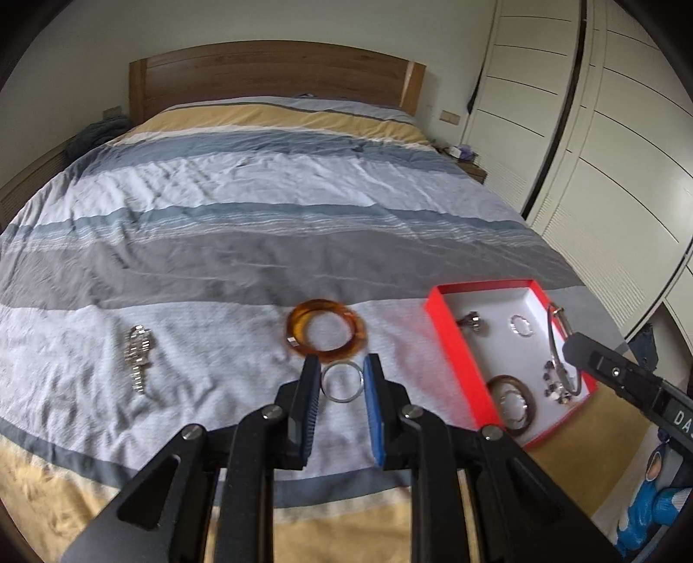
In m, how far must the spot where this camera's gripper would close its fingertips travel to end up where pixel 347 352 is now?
0.13

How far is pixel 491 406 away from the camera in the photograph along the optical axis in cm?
19.8

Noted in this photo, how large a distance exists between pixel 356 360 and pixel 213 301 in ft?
0.54

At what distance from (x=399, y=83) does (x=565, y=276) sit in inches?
59.55

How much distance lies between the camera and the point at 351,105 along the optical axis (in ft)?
3.81

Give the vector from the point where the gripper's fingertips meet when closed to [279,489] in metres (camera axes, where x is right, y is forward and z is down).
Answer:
(-0.048, 0.026, 0.115)

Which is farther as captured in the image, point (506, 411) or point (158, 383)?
point (506, 411)

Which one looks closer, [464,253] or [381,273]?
[381,273]

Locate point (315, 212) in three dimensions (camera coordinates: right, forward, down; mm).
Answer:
(-49, 455, -140)

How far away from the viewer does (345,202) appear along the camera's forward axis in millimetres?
498

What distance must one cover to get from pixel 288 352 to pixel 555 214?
4.946 ft

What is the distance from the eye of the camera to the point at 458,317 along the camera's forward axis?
0.31 metres

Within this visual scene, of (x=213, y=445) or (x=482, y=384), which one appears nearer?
(x=213, y=445)

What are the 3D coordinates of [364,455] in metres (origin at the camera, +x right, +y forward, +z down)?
(0.018, 0.190, 0.136)

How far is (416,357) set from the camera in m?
0.27

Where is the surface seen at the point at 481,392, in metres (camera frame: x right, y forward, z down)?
(0.130, 0.213, 0.094)

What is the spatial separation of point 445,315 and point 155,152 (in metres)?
0.98

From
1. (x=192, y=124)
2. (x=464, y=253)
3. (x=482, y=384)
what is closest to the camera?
(x=482, y=384)

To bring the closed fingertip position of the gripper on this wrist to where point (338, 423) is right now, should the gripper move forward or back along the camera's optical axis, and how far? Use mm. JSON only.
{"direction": "forward", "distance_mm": 78}

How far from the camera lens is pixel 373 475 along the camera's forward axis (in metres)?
0.18

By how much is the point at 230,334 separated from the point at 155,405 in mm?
105

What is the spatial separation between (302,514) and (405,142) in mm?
1333

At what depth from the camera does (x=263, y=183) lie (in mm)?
521

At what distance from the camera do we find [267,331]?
0.853 feet

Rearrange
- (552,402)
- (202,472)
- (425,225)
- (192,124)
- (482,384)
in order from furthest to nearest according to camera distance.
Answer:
(192,124) → (425,225) → (552,402) → (482,384) → (202,472)

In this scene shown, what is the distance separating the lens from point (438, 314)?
11.36 inches

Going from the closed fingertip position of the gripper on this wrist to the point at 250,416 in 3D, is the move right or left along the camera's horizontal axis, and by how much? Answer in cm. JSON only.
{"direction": "left", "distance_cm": 2.9}
